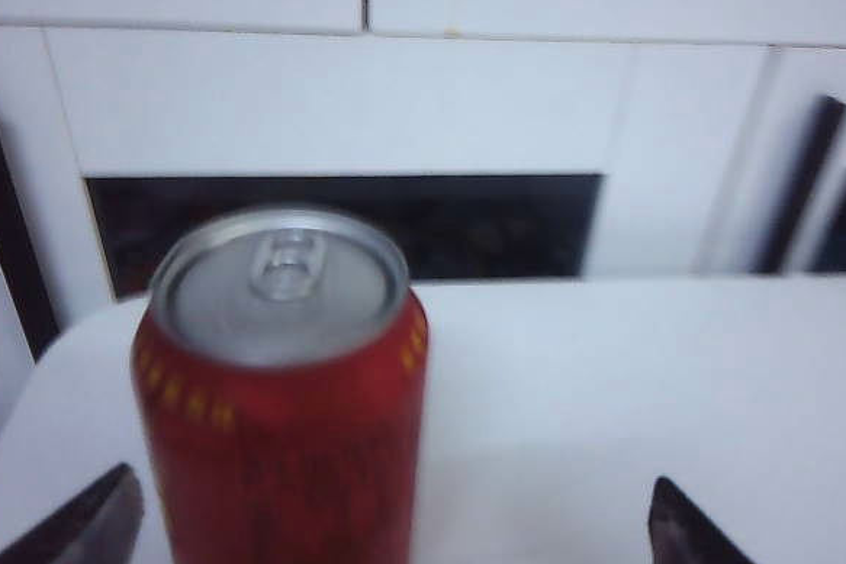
> quick check: the can at (276, 389) left or right of the tool tip
left
> what's the forward distance to the can at (276, 389) from the fingertips along the gripper's axis
[millimetres] Digits only.
22
